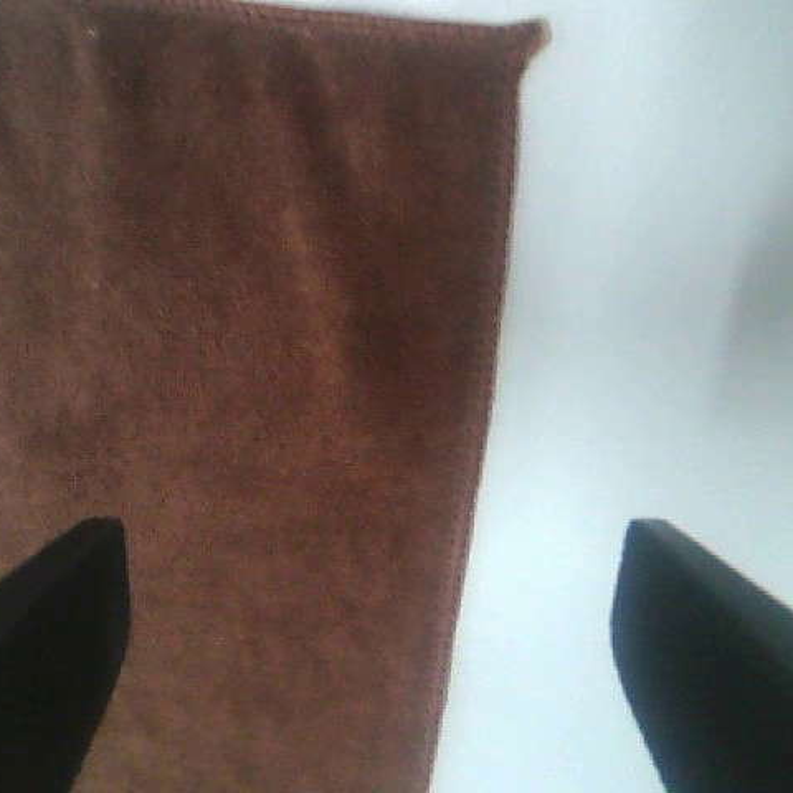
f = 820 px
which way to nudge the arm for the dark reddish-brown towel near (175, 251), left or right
left

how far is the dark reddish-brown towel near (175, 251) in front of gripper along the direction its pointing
8.1 centimetres

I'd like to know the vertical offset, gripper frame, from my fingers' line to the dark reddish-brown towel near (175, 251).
up by 3.1 centimetres

